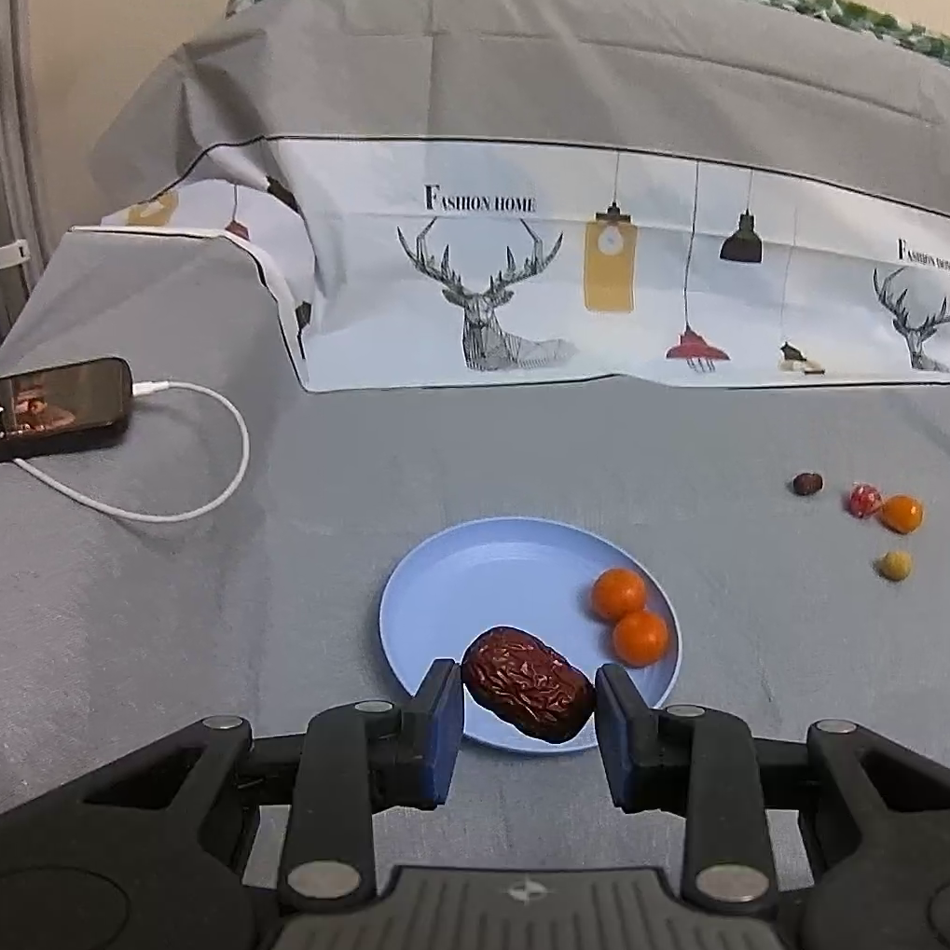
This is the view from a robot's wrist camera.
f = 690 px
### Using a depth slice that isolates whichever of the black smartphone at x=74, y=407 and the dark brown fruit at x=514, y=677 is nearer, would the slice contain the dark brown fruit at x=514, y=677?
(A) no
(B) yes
B

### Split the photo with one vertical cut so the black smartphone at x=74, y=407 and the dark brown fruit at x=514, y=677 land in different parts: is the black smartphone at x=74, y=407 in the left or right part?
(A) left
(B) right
A

